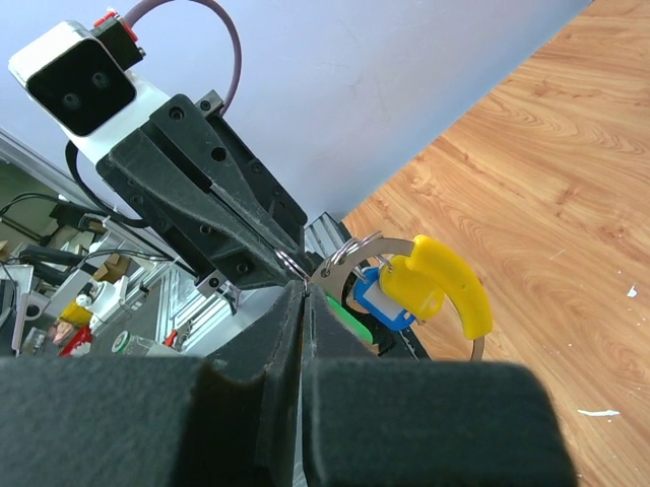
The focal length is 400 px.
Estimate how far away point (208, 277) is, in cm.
23.4
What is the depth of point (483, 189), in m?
0.648
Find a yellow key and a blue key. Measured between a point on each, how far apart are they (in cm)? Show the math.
Yellow key: at (411, 289), depth ≈ 17.2 cm
Blue key: at (369, 294), depth ≈ 17.2 cm
Gap in the image plane ≈ 1.9 cm
Depth gap = 17.2 − 17.2 = 0.0 cm
Straight-line distance = √(gap in the image plane² + depth gap²) = √(1.9² + 0.0²) = 1.9 cm
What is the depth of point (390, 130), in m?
0.844
